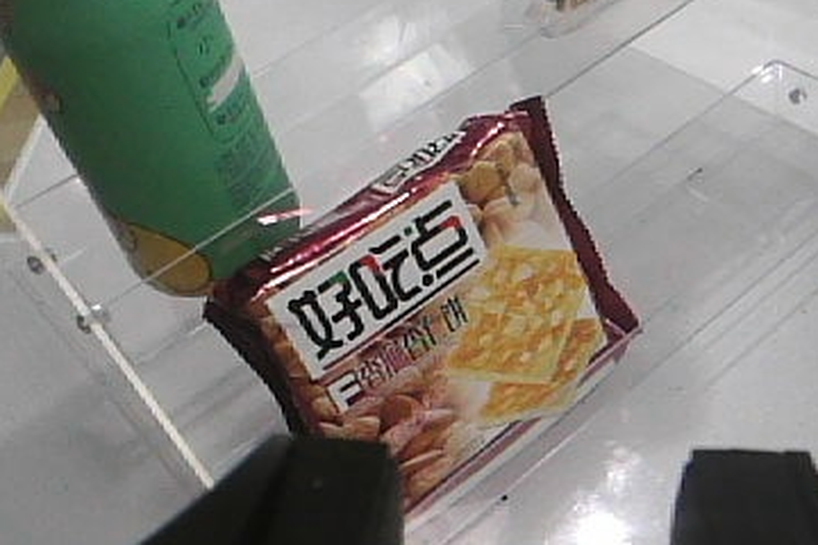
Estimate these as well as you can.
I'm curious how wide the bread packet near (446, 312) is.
13.6 centimeters.

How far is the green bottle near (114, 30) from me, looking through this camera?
33.5 centimeters.

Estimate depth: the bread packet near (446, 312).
41.0 centimeters.

